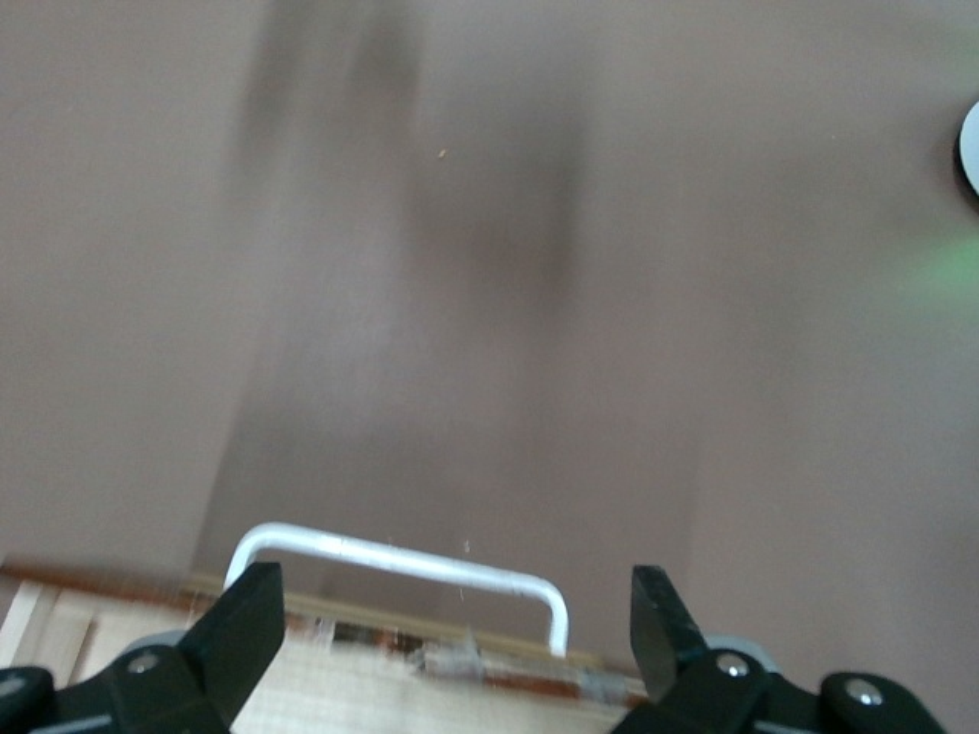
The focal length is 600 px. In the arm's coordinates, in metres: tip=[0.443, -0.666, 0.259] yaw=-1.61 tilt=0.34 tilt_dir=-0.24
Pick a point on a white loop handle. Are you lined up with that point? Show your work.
White loop handle: pixel (294, 539)
Spot straight below the gripper: (455, 553)
Offset right in the picture ≈ -0.114 m
Offset up in the picture ≈ 0.012 m
Picture right, in the arm's axes = (cos(yaw), sin(yaw)) = (cos(-1.61), sin(-1.61)) = (-0.039, -0.999)
Picture up, in the arm's axes = (-sin(yaw), cos(yaw)) = (0.999, -0.039)
Move = offset right × picture right + offset up × picture up = -0.114 × (-0.039, -0.999) + 0.012 × (0.999, -0.039) = (0.016, 0.113) m
New position = tip + move = (0.443, -0.666) + (0.016, 0.113) = (0.459, -0.553) m
Distance to move = √(0.016² + 0.113²) = 0.114 m
Lined up (within 0.02 m)? 0.114 ≥ 0.02, so no
